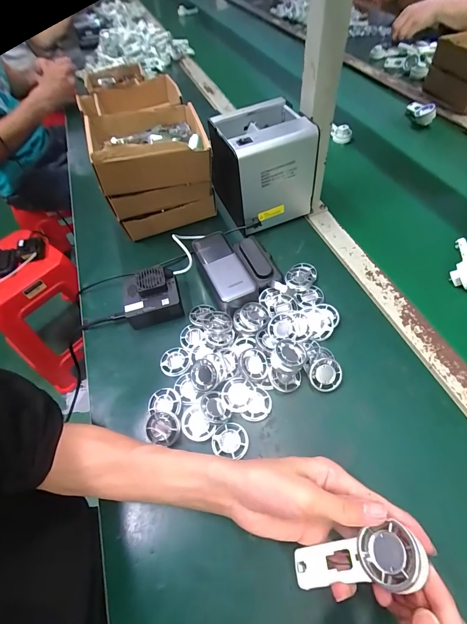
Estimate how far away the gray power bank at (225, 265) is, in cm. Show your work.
Opposite edges: (206, 236), (244, 303)
Real size: about 11.3 cm
Size in the image = sqrt((244 - 206)^2 + (303 - 236)^2) = 77 px
Focal length: about 310 px
Depth = focal length * real size / size in the image = 310 * 11.3 / 77 = 45.5 cm
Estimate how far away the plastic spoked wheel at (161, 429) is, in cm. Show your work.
Opposite edges: (163, 411), (163, 446)
Real size: about 3.8 cm
Size in the image = 446 - 411 = 35 px
Depth = focal length * real size / size in the image = 310 * 3.8 / 35 = 33.7 cm
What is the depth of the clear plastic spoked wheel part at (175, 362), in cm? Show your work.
Opposite edges: (159, 362), (191, 362)
Real size: about 4.2 cm
Size in the image = 191 - 159 = 32 px
Depth = focal length * real size / size in the image = 310 * 4.2 / 32 = 40.7 cm
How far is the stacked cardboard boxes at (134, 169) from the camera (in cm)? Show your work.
Opposite edges: (128, 82), (173, 229)
Real size: about 26.2 cm
Size in the image = sqrt((173 - 128)^2 + (229 - 82)^2) = 154 px
Depth = focal length * real size / size in the image = 310 * 26.2 / 154 = 52.7 cm
